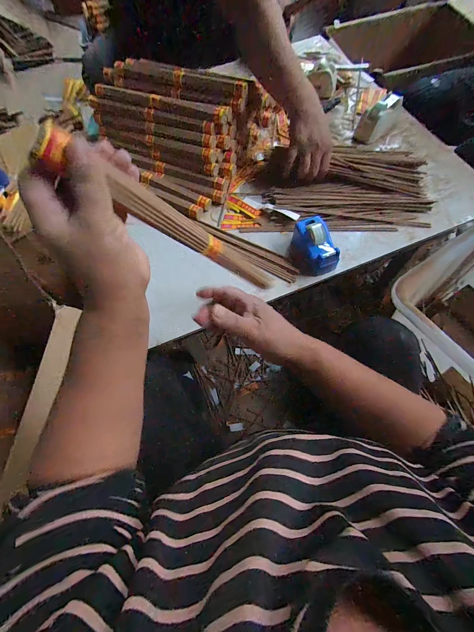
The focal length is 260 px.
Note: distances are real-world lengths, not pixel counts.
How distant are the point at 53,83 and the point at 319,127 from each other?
198.1cm

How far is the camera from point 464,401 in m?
0.540

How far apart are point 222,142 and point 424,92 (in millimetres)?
642

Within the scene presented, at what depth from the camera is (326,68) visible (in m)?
0.664

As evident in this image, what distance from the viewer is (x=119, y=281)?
19.2 cm

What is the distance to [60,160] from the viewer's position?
0.172m

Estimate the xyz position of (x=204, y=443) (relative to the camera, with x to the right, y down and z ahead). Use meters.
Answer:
(-0.096, 0.377, 0.771)

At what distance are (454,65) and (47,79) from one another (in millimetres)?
2061

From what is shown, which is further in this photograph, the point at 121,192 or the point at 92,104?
the point at 92,104

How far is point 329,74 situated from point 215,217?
0.507 meters

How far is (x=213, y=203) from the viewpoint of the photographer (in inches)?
22.69

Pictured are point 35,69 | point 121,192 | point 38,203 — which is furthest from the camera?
point 35,69

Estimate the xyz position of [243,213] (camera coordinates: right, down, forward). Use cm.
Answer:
(1.4, -22.3, 56.7)

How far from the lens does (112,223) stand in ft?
0.612

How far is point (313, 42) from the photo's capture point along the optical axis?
800 millimetres

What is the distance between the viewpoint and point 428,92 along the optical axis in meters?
0.728

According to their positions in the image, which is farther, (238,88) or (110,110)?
(110,110)

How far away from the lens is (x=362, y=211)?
54.1 centimetres

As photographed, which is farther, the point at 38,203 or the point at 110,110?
the point at 110,110

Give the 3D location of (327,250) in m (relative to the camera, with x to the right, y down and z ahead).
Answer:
(0.161, -0.117, 0.465)

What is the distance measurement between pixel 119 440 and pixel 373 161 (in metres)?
0.682

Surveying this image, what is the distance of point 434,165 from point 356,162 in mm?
178

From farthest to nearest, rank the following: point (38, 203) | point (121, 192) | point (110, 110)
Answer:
point (110, 110) > point (121, 192) > point (38, 203)
